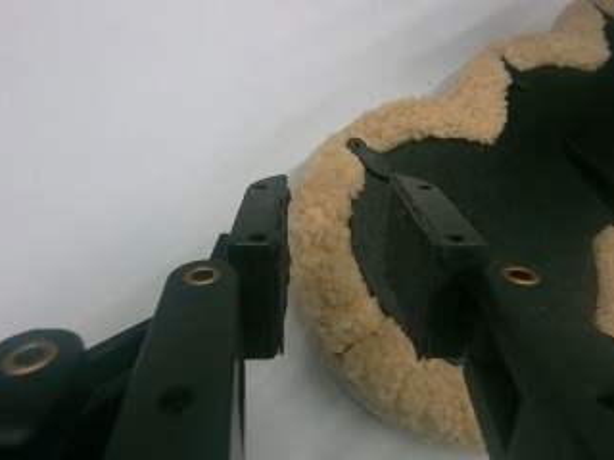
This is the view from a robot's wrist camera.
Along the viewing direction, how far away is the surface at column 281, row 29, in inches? 9.0in
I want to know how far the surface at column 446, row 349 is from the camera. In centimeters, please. 8.5cm
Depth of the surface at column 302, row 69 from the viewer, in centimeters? 21.4cm
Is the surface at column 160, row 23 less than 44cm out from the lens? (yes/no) yes
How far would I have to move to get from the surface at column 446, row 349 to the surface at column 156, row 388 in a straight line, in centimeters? 5.7cm
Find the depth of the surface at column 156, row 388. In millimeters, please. 54mm
